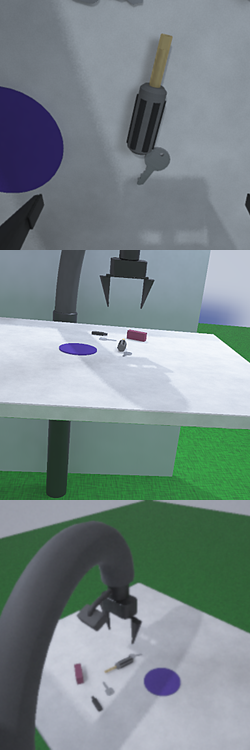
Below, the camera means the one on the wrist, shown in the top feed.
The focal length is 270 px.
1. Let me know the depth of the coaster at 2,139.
23.9 cm
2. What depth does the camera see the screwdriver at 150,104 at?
20.0 cm
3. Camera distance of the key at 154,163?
24.2 cm
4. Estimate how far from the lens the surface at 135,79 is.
21.5 cm
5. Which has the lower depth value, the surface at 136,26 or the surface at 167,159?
the surface at 136,26
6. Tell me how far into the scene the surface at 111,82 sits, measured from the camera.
21.8 cm
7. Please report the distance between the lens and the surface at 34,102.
22.4 cm
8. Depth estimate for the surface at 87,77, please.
21.7 cm
